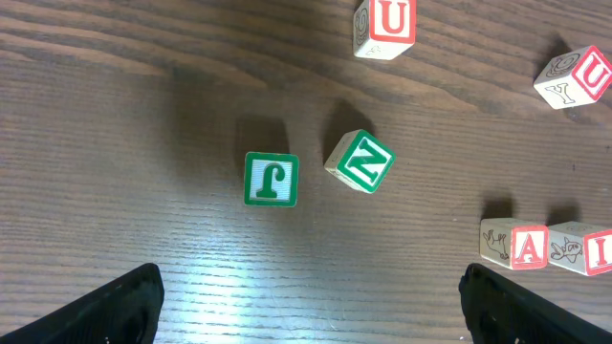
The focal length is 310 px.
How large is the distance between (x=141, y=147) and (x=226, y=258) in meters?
0.09

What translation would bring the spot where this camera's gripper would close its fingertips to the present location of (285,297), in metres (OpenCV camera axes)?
(-0.015, 0.051, 0.115)

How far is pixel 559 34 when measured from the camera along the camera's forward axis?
0.25 metres

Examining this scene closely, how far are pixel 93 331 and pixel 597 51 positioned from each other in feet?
1.04

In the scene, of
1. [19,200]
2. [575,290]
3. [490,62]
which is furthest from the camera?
[575,290]

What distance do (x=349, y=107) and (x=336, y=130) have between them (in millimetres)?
19

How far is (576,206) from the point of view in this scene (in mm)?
256

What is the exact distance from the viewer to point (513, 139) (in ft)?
0.79

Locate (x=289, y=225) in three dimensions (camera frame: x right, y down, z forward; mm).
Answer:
(-13, 35, 210)

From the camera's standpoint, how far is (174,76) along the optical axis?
0.631 feet

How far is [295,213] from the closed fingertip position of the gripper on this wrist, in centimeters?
11.5

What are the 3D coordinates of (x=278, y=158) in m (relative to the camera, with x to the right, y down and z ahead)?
(-0.017, -0.008, 0.177)

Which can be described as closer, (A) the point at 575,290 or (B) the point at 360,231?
(B) the point at 360,231

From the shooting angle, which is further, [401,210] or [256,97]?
[401,210]

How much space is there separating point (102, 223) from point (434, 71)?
245 mm

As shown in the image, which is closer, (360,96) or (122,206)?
(122,206)

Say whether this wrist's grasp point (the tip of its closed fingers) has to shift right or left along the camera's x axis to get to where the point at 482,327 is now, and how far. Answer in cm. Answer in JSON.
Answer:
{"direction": "right", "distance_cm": 4.9}

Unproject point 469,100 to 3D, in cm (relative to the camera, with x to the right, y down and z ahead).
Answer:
(12.1, -5.4, 23.3)

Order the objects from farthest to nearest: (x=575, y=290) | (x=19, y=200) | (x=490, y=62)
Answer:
(x=575, y=290), (x=490, y=62), (x=19, y=200)

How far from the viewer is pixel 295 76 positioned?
0.21 meters

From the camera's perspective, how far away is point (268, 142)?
205 mm

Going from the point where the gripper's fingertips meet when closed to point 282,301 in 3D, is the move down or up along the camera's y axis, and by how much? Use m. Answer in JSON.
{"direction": "down", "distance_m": 0.054}

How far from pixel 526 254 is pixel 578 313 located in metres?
0.11

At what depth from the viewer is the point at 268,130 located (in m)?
0.20

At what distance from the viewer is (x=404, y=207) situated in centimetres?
22.6

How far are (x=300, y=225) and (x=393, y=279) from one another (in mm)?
80

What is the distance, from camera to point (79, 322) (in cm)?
6.3
